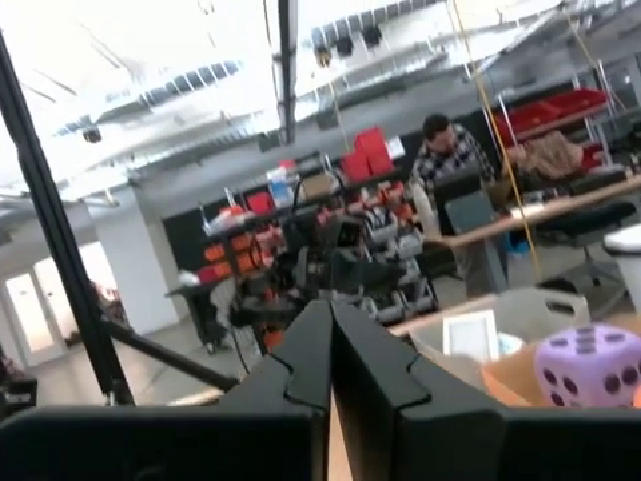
Question: Let me know the depth of point (461, 86). Use m. Return JSON.
Answer: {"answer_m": 4.83}

Question: Where along the depth axis is point (120, 107), counting from the camera? Use m. Return JSON.
Answer: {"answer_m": 4.04}

Question: Is point (347, 360) farther from the camera than point (291, 134), or is it the other way around? Return JSON.
Answer: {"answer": "point (291, 134)"}

Question: Check whether the distance from the camera to point (287, 382) exceeds 0.03 m. Return JSON.
Answer: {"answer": true}

Question: which is nearer, point (343, 450) or point (351, 72)
Return JSON.
Answer: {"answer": "point (343, 450)"}

